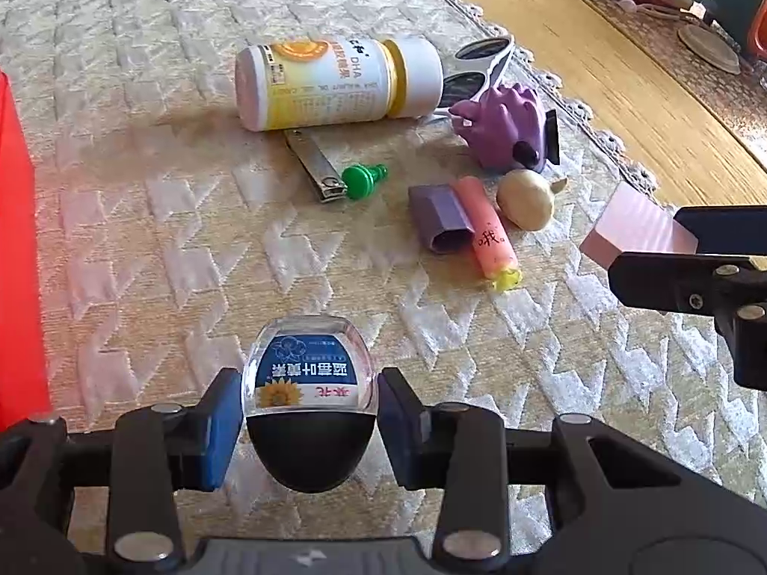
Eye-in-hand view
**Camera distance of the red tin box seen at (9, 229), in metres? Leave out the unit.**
0.185

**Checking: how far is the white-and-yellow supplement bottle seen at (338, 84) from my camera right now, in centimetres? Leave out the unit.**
26.9

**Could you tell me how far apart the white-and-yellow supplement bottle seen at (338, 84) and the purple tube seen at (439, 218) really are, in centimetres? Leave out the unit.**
8.5

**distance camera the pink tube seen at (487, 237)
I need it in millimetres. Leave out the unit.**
240

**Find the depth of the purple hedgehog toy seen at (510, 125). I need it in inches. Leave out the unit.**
10.0

